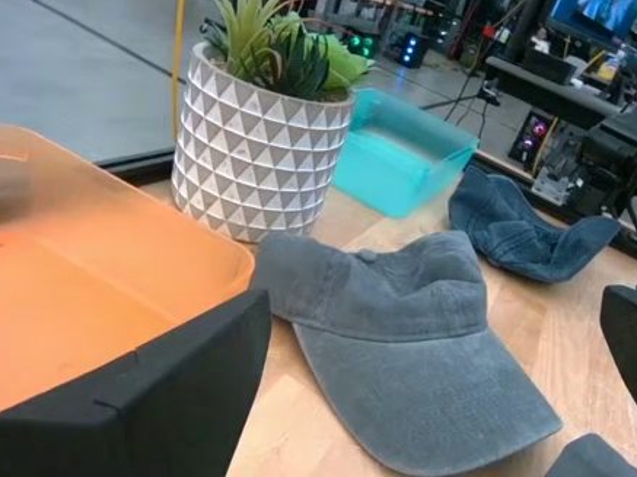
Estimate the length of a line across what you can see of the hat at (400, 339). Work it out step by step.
Real span ≈ 12.3 cm
Opposite edges: (319, 381), (484, 297)
Apparent span = √((484 - 319)² + (381 - 297)²) = 185 px
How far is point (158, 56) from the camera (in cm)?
344.2
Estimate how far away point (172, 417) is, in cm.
6.9
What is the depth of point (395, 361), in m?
0.28
